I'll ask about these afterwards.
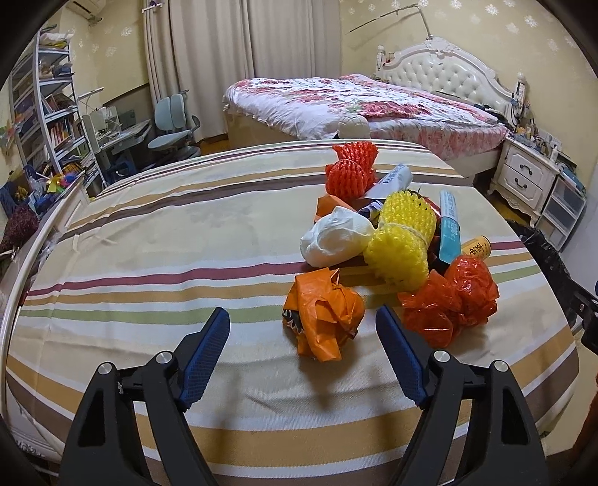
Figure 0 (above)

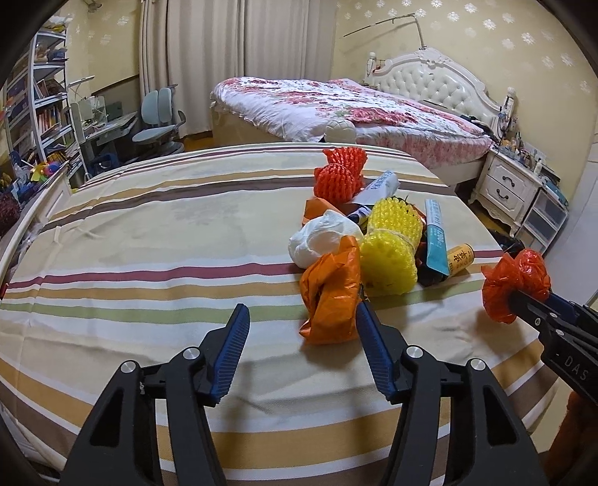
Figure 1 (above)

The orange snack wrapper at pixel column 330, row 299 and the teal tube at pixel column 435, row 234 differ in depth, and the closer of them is the orange snack wrapper.
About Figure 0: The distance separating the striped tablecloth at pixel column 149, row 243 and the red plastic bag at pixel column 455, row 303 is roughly 11 inches.
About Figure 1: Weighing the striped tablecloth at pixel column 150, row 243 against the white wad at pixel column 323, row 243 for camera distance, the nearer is the white wad.
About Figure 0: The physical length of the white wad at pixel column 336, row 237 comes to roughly 2 inches.
